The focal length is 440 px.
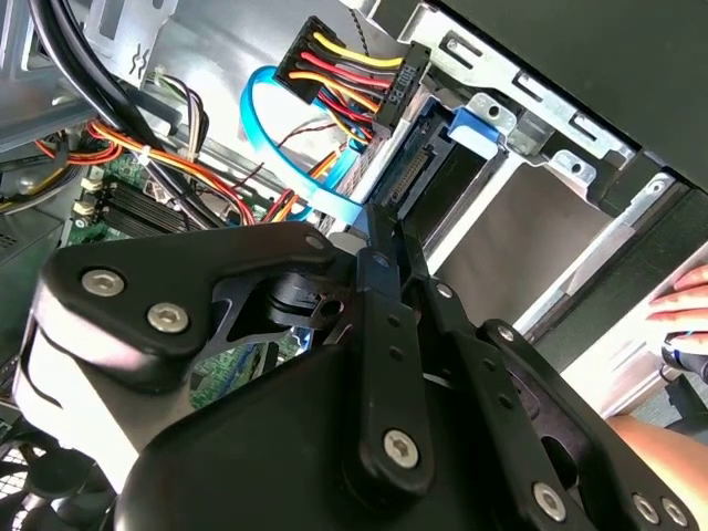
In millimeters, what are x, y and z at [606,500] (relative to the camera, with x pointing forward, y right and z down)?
(78, 46, 43)

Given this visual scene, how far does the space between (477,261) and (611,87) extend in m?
0.158

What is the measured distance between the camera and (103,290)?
2.73 inches

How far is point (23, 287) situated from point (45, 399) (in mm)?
307

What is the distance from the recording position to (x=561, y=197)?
20.6 cm

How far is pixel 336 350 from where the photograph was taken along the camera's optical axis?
8.8 cm

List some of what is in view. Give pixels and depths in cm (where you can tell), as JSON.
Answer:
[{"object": "disk", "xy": [433, 149], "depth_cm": 15.2}, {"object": "light-blue data cable", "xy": [330, 202]}]

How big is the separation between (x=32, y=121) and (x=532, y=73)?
22.9 cm

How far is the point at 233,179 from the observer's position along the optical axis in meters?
0.316

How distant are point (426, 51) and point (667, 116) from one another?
7.2 cm

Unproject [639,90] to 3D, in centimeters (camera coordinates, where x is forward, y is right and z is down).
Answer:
(12.1, 8.0, -4.8)

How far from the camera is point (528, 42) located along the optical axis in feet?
0.380

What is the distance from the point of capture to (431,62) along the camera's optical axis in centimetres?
12.4

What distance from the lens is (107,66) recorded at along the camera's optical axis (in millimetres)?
228

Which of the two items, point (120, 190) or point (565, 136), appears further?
point (120, 190)

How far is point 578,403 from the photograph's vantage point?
9.9 centimetres

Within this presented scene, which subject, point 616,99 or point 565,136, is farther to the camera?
point 565,136

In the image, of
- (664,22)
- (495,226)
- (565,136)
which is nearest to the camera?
(664,22)
